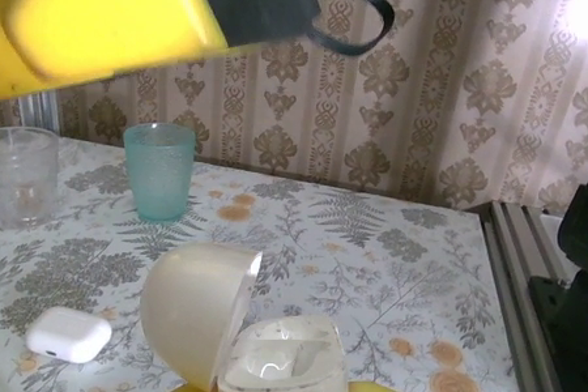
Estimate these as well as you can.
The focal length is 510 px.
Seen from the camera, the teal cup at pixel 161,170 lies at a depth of 54.5 cm.
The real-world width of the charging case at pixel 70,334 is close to 3.9 cm.
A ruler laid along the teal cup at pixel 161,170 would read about 11.2 cm.
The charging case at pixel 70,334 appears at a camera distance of 38.0 cm.
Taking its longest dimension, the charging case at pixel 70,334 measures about 5.7 cm.
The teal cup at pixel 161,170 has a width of 6.7 cm.
